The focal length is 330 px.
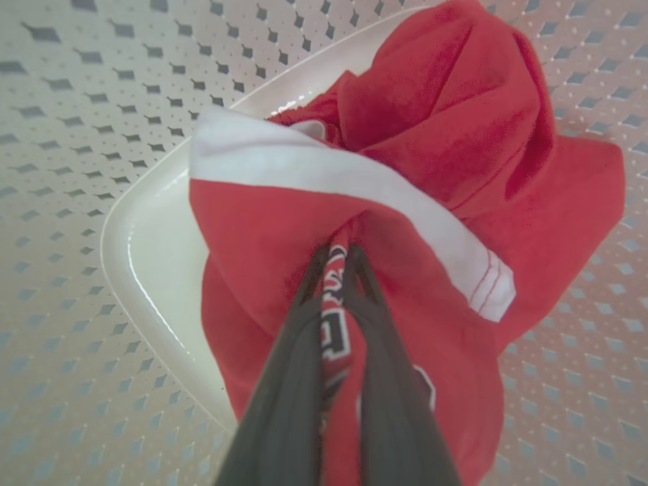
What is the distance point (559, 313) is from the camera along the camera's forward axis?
18.1 cm

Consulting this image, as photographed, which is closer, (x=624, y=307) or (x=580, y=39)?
(x=580, y=39)

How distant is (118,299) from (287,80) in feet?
0.484

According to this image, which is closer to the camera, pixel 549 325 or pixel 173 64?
pixel 173 64

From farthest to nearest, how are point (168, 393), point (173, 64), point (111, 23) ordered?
point (168, 393)
point (173, 64)
point (111, 23)

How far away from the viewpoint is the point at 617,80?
121mm

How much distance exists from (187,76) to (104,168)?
61 mm

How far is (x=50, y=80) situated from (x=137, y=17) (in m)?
0.031

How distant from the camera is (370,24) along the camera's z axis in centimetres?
14.6

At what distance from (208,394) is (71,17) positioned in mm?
198

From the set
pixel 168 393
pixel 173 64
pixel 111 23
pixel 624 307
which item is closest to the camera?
pixel 111 23

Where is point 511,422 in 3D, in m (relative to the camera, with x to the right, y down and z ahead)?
(0.092, 0.088, 0.158)

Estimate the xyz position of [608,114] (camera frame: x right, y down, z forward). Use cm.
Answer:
(12.5, -5.6, 13.3)

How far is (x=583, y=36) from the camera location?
0.121m

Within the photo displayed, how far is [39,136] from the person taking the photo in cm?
11.4

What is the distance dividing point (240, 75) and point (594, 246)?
190 millimetres

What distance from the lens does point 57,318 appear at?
0.158m

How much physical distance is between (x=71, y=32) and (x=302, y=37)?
3.33 inches

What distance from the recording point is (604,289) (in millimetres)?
165

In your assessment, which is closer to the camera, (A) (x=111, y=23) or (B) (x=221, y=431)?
(A) (x=111, y=23)

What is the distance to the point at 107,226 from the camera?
18.4 centimetres

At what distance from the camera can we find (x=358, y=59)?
15.9 centimetres

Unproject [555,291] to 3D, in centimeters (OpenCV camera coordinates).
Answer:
(11.9, 2.5, 16.3)
